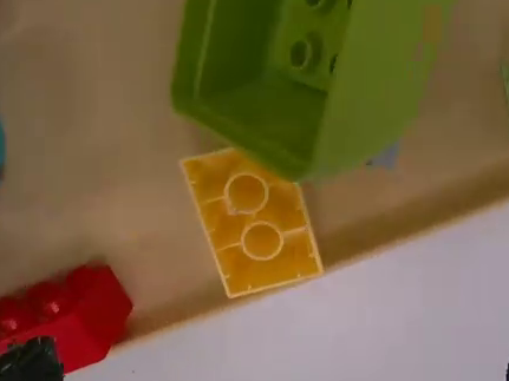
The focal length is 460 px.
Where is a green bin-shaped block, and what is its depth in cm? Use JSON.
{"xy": [390, 52], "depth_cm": 9.6}
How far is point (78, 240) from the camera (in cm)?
16.9
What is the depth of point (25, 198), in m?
0.164
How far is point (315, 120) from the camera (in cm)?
12.5
